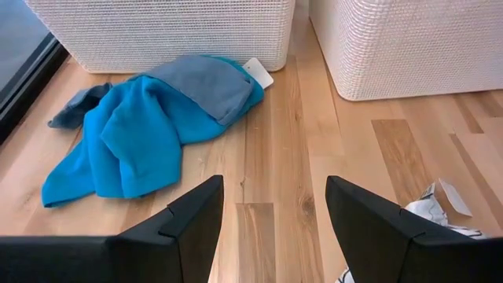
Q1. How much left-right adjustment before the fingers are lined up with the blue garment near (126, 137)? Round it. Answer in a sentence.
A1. In the left-right direction, the blue garment near (126, 137) is displaced from the claw by 6 in left.

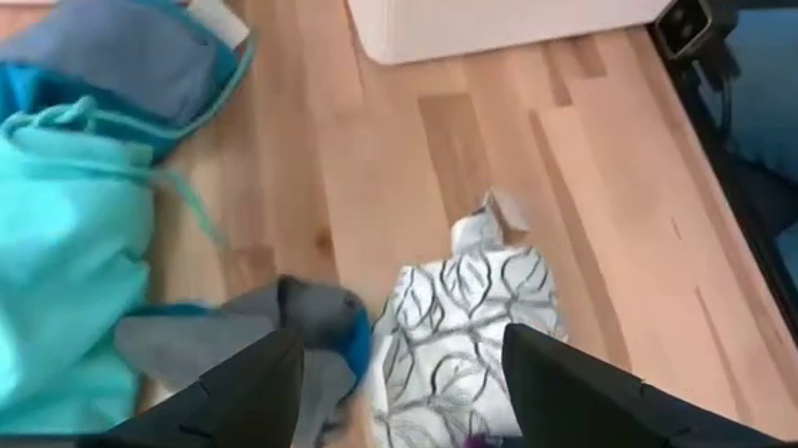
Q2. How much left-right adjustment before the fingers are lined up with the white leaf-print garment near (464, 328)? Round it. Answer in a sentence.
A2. In the left-right direction, the white leaf-print garment near (464, 328) is displaced from the claw by 2 in right.

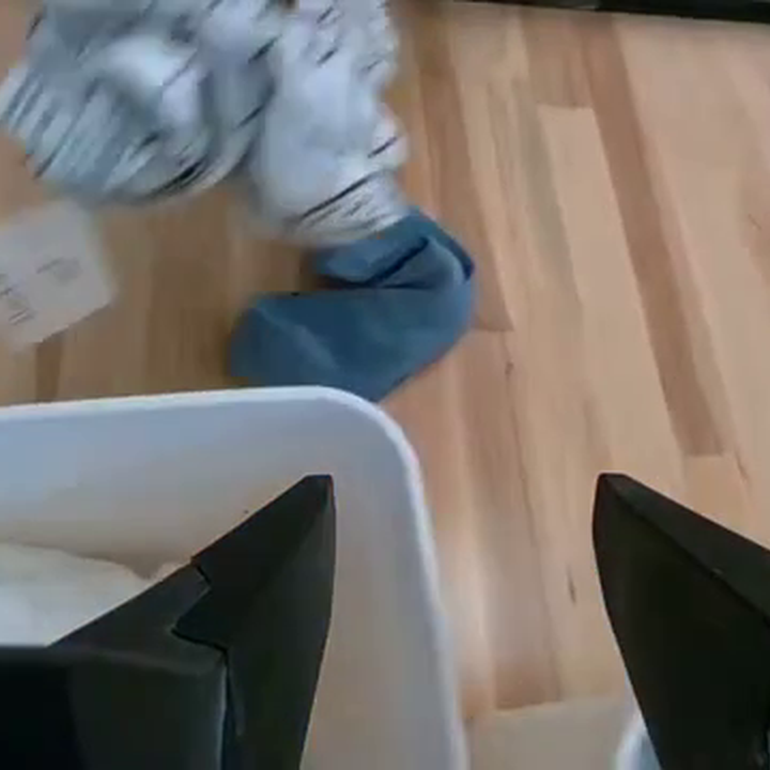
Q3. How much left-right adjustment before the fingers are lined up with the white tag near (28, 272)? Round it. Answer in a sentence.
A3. In the left-right direction, the white tag near (28, 272) is displaced from the claw by 9 in left.

